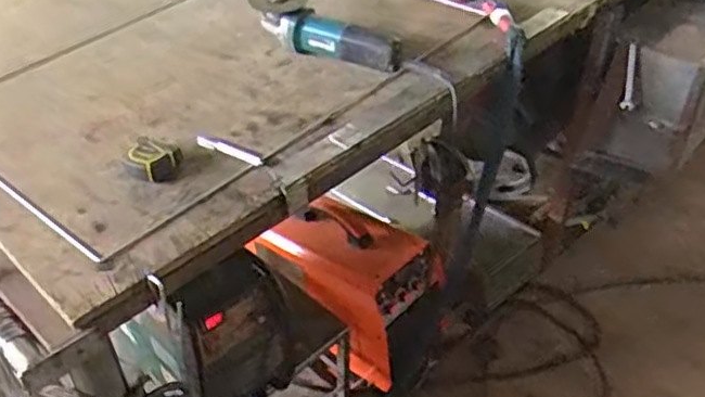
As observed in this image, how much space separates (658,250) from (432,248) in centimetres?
86.3

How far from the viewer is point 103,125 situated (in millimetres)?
1161

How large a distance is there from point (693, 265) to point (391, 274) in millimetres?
996

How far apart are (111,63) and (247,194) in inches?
22.16

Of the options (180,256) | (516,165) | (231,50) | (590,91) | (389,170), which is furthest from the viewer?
(389,170)

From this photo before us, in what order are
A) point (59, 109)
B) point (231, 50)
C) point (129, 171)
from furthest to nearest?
point (231, 50)
point (59, 109)
point (129, 171)

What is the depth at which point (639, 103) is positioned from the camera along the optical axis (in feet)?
5.219

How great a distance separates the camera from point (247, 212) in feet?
3.294

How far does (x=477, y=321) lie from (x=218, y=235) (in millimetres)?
955

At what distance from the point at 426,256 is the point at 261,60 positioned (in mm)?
497

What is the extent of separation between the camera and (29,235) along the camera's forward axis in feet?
3.267

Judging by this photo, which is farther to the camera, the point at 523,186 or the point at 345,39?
the point at 523,186

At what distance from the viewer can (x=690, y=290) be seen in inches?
75.05

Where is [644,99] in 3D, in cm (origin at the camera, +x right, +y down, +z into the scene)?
(62.4, -21.2, 158.5)

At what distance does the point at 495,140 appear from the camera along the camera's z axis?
1.396 metres

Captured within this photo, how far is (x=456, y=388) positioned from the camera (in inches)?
63.91

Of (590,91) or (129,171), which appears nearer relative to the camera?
(129,171)

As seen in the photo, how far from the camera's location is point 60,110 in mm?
1183

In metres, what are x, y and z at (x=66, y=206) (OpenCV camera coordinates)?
(-0.406, 0.011, 1.019)

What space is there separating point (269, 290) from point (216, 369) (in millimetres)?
147

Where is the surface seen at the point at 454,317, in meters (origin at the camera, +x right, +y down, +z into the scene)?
(0.247, 0.287, 1.759)

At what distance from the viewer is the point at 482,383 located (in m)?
1.640

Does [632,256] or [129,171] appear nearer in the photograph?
[129,171]
